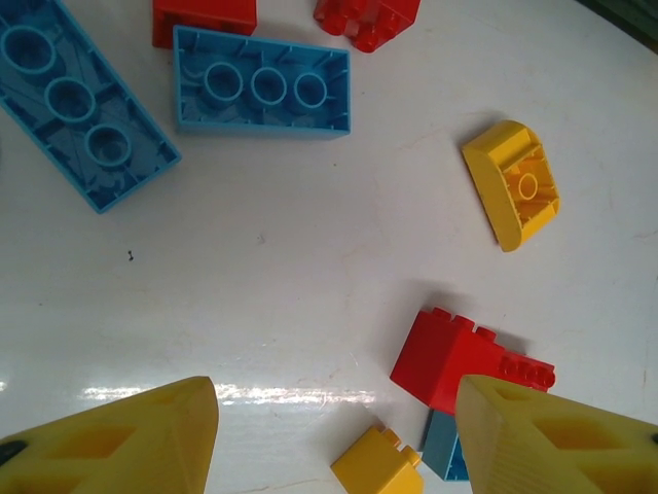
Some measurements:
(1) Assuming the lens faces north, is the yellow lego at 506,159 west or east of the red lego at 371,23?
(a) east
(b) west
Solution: a
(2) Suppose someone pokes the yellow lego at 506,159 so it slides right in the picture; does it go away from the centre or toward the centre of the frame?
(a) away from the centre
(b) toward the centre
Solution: a
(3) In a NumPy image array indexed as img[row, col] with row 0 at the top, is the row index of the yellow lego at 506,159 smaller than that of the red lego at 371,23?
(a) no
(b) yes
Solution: a
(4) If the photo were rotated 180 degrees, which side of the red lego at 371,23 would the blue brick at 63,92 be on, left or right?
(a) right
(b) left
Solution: a
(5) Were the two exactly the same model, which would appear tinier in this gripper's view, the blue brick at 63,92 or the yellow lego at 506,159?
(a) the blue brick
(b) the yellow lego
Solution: b
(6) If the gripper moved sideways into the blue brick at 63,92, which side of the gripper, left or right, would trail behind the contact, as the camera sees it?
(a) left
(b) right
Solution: b
